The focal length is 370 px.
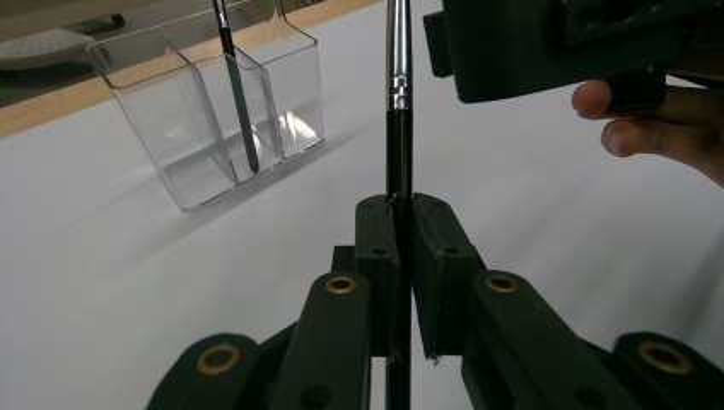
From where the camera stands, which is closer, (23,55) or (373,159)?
(373,159)

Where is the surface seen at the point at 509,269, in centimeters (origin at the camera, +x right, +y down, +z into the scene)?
(9.5, 4.1, 23.4)

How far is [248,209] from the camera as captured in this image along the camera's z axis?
0.872 ft

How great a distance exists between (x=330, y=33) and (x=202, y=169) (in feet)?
0.926

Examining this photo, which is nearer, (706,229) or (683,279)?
(683,279)

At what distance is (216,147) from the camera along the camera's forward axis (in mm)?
245

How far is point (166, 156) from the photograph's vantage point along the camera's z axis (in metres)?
0.225

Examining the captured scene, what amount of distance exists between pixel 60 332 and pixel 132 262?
2.01 inches

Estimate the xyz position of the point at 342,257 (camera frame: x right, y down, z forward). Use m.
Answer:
(-0.004, 0.013, 0.088)

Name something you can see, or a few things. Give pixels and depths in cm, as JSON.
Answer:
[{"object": "makeup brush", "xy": [397, 77], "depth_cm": 9.0}, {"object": "divider", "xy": [243, 110], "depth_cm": 24.0}]

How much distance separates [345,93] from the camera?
0.364 metres

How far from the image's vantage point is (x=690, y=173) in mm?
291

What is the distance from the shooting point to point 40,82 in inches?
56.42

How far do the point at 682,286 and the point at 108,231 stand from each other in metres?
0.374

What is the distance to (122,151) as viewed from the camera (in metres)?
0.306

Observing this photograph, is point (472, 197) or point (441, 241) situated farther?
point (472, 197)

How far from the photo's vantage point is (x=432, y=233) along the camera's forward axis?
79mm

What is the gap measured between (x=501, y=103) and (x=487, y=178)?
4.25 inches
